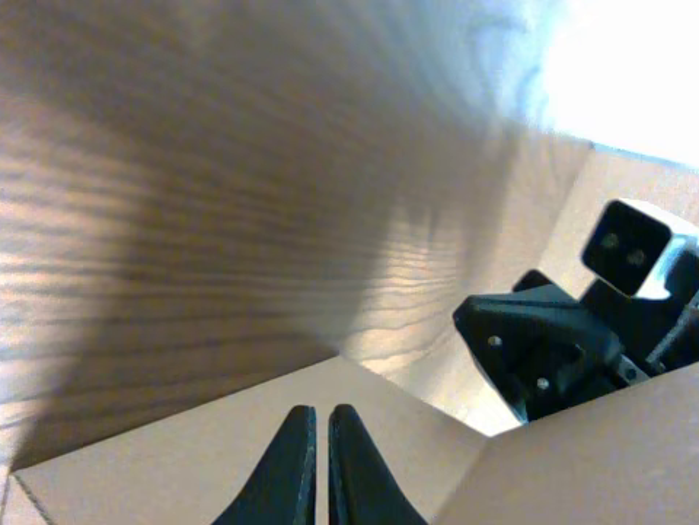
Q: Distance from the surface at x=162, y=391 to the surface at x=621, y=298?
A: 24.3 cm
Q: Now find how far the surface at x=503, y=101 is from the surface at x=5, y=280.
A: 36.6 cm
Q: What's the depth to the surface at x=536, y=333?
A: 24.6 cm
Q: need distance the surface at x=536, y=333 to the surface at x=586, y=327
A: 2.7 cm
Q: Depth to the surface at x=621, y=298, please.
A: 27.0 cm
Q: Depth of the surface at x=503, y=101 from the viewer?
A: 38.3 cm
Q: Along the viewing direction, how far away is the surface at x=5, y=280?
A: 11.3 cm
